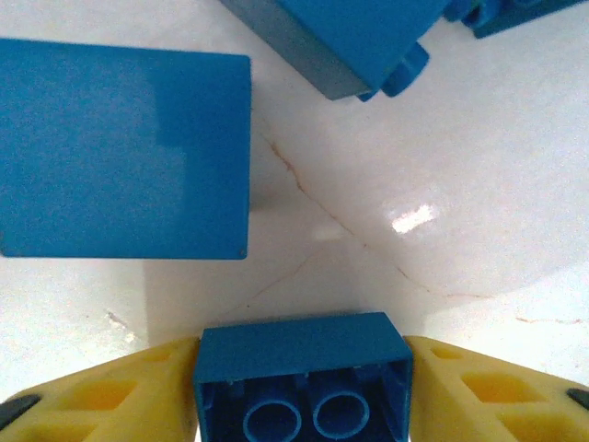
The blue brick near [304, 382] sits 8.7 centimeters from the camera.
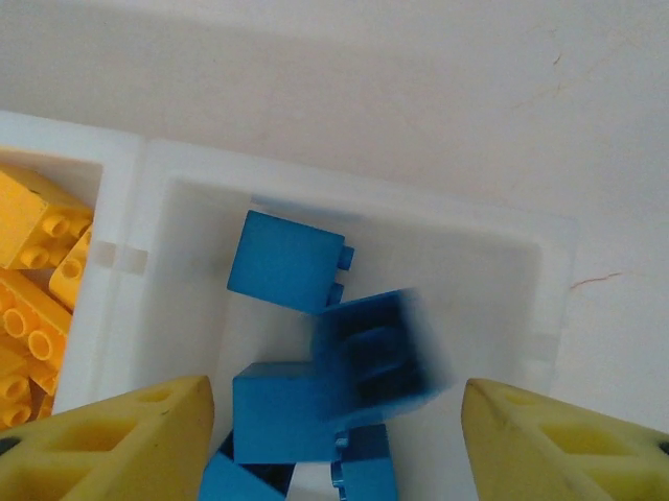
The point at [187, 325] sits 14.3 centimeters from the camera.
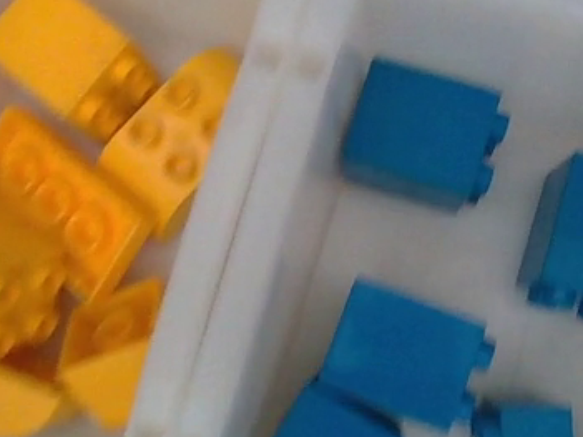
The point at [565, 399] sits 19.9 centimeters from the camera.
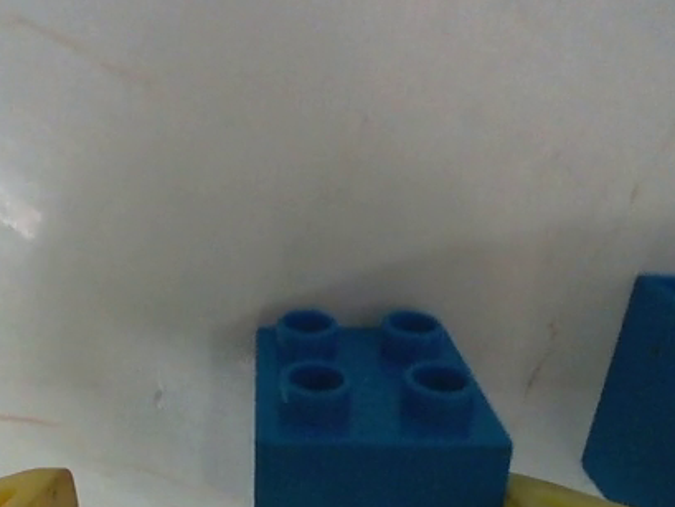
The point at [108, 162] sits 9.3 centimeters from the camera.
